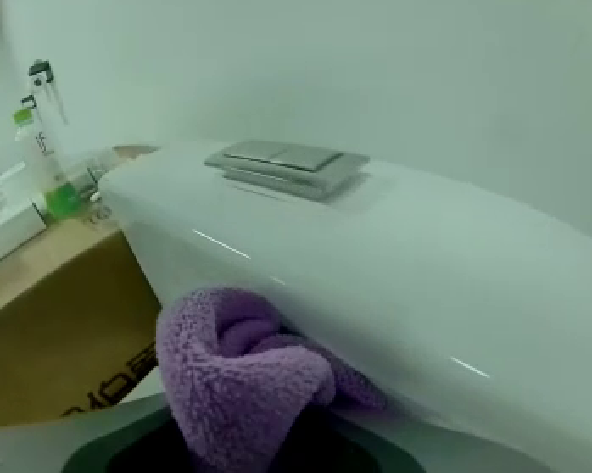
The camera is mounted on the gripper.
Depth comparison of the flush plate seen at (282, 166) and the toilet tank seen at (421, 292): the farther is the flush plate.
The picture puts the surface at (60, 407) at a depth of 0.216 m.
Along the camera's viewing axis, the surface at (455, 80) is 0.214 m out.
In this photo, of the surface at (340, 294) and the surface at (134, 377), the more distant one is the surface at (134, 377).
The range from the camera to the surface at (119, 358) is 0.292 m.
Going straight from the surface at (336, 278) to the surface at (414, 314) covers 0.029 m.
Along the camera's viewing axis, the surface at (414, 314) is 0.072 m out.
